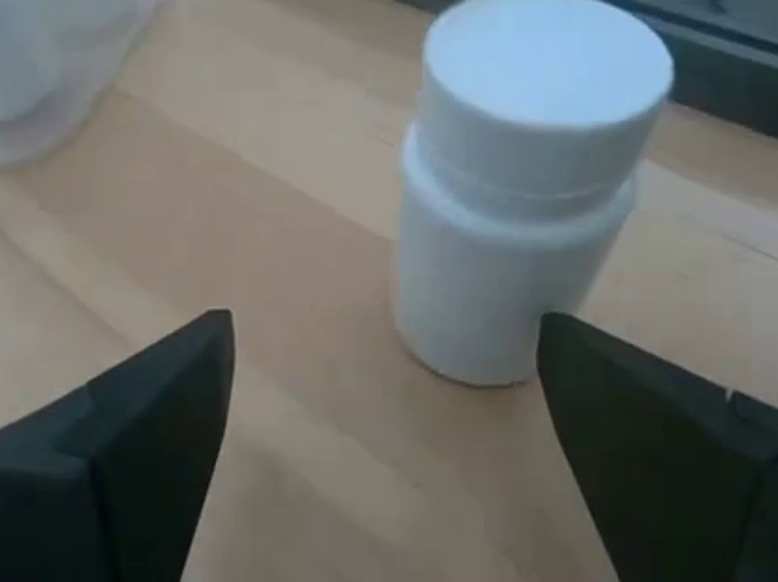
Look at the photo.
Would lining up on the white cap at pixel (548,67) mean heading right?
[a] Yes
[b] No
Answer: [a]
